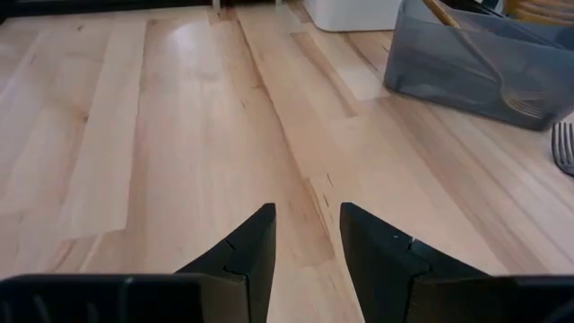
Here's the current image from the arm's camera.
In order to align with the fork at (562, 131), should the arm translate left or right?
right
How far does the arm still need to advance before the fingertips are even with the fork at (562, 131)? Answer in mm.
About 188 millimeters along the axis.
